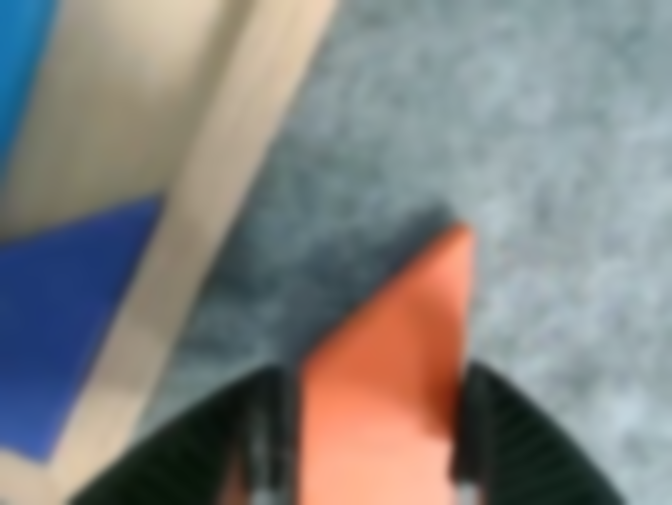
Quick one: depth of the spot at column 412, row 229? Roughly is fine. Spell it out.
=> five inches
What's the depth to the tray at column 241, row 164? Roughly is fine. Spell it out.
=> four inches
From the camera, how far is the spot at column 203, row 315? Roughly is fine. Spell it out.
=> five inches
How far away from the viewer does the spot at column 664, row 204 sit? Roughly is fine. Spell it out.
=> five inches
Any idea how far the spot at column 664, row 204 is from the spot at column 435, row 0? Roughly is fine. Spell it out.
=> two inches
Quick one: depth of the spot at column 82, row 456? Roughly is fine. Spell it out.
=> five inches
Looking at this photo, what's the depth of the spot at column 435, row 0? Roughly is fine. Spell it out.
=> four inches
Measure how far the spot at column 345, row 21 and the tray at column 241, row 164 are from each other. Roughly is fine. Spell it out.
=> one inch
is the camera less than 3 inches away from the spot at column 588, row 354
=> no
